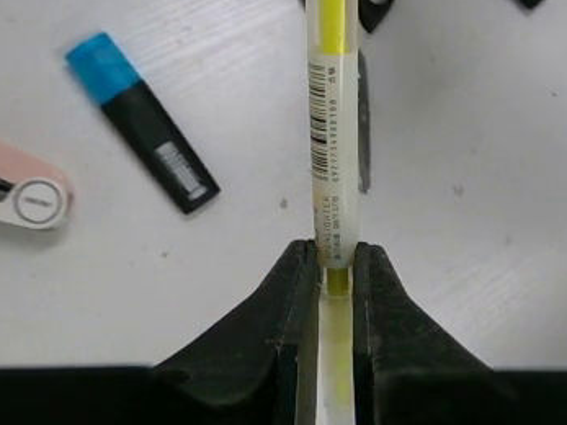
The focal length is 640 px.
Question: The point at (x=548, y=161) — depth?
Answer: 0.396 m.

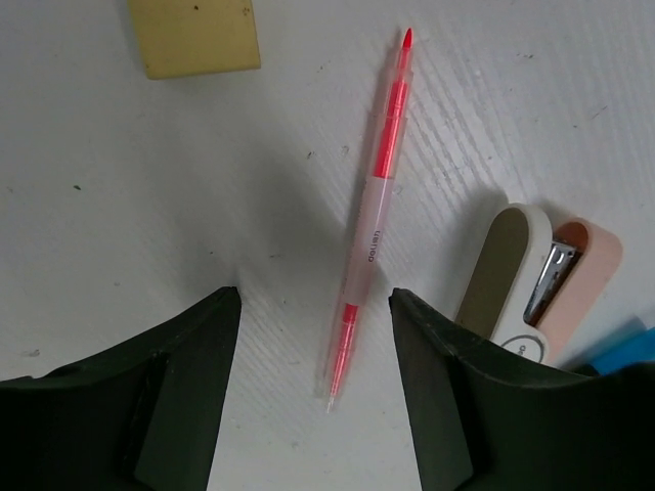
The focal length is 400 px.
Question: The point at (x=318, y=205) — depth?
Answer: 0.142 m.

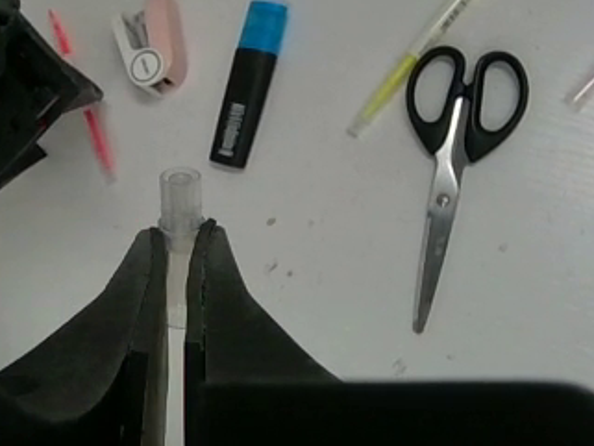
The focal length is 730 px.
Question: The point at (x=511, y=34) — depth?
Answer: 0.413 m.

